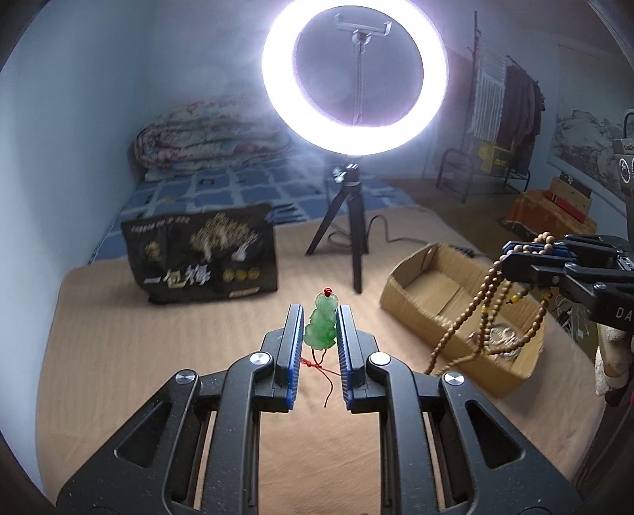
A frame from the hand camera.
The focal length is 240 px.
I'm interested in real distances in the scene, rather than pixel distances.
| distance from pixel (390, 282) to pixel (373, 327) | 7 cm. |
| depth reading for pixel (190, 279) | 33 cm. |
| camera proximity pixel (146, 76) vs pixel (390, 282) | Pixel (390, 282). |
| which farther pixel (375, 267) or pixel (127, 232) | Pixel (375, 267). |
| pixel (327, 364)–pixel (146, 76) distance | 142 cm. |
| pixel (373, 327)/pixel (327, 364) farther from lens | Pixel (373, 327). |
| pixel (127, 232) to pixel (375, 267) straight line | 43 cm. |
